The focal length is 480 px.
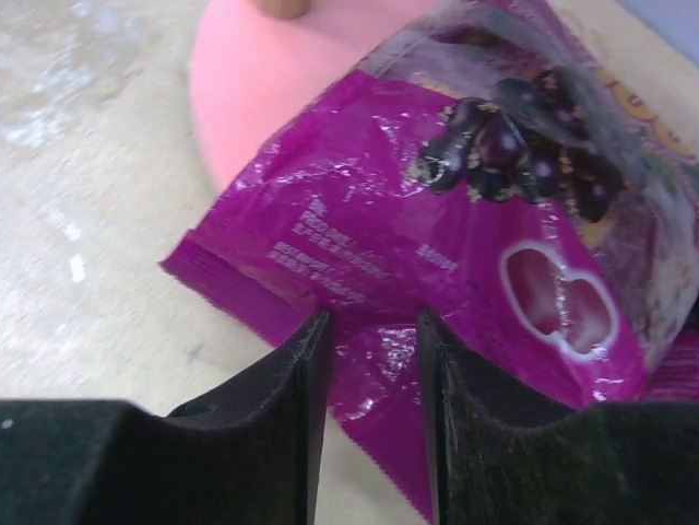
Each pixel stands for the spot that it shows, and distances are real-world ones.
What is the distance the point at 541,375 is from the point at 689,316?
3.17 inches

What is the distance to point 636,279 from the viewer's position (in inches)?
5.33

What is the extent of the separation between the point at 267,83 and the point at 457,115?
3.65 inches

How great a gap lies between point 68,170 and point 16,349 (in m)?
0.069

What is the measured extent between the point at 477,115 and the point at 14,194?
16.8cm

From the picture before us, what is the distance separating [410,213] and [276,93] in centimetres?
9.5

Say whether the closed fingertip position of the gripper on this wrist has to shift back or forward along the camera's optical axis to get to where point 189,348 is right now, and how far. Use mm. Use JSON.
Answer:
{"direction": "forward", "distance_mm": 37}

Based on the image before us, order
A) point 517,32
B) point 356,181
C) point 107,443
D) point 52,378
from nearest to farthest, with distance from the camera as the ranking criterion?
point 107,443, point 356,181, point 517,32, point 52,378

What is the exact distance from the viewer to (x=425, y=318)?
128mm

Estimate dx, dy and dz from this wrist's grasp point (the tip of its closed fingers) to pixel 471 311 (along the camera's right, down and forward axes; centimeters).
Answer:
(2.6, -0.4, -1.8)

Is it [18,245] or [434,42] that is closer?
[434,42]

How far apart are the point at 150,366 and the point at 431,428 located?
0.122 m

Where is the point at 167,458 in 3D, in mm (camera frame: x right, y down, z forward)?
(-16, 17, 41)

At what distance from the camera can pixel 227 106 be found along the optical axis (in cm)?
18.4

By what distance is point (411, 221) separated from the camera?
128 mm

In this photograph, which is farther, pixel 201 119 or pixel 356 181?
pixel 201 119

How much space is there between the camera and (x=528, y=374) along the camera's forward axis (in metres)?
0.132

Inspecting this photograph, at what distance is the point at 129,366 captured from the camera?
0.179 metres

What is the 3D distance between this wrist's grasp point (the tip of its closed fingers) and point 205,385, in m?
0.078

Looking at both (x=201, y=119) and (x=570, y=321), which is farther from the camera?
(x=201, y=119)

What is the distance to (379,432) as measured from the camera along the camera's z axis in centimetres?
13.9

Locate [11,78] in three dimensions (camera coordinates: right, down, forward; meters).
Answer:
(-0.130, -0.071, 0.191)

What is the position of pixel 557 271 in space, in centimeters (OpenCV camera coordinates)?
(5.8, 0.3, 12.9)

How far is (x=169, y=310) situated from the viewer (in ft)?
0.615

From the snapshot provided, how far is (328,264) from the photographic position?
0.430 ft

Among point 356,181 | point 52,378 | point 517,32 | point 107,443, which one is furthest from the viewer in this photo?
point 52,378

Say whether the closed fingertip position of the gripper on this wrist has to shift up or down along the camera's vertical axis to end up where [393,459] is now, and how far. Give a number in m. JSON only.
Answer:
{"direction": "down", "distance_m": 0.040}
